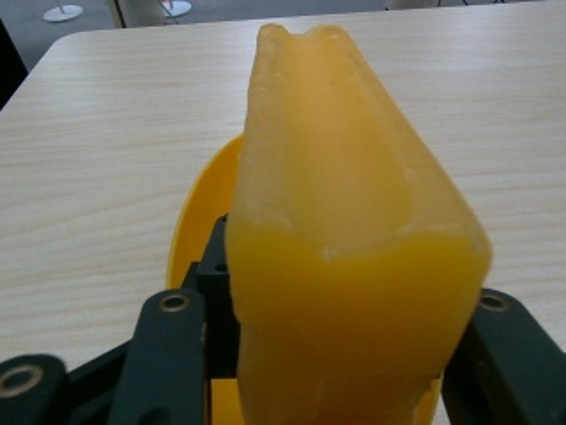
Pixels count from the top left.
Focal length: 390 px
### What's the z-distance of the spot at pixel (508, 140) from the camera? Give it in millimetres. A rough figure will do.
The distance between the camera and the spot at pixel (508, 140) comes out to 238 millimetres.

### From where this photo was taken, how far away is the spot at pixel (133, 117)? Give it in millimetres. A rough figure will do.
The estimated depth of the spot at pixel (133, 117) from the camera is 255 millimetres.

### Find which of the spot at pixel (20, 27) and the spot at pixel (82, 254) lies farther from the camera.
For the spot at pixel (20, 27) versus the spot at pixel (82, 254), the deeper object is the spot at pixel (20, 27).

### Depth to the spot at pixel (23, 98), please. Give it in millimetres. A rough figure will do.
The spot at pixel (23, 98) appears at a camera distance of 274 millimetres.

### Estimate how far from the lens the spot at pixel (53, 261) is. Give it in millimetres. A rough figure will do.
From the lens, the spot at pixel (53, 261) is about 178 millimetres away.

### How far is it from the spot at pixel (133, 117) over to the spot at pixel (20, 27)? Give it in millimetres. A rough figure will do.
The estimated distance from the spot at pixel (20, 27) to the spot at pixel (133, 117) is 2198 millimetres.

